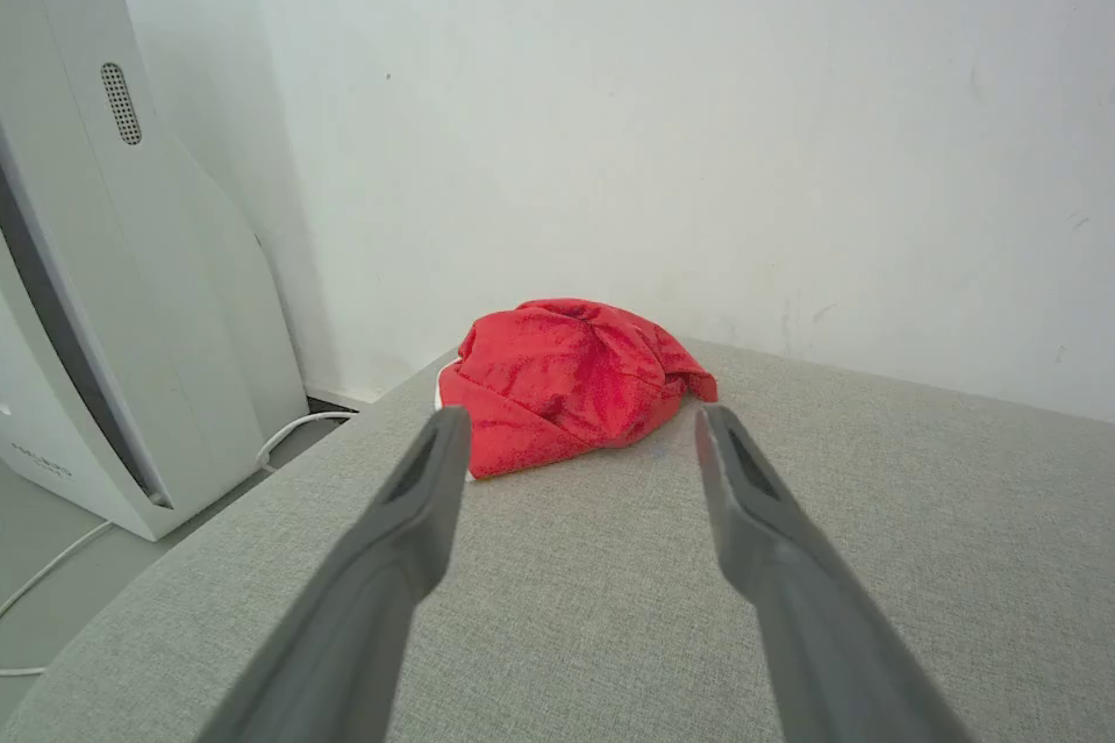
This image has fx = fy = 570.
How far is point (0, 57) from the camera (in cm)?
51.0
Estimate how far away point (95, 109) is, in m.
0.598
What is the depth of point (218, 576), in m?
0.298
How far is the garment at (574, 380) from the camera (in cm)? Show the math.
True span ≈ 10.3 cm
Opposite edges: (556, 299), (591, 450)
Span in the image = √((591 − 556)² + (450 − 299)²) = 155 px
Distance = focal length × true span ÷ span in the image = 570 × 10.3 ÷ 155 = 37.9 cm
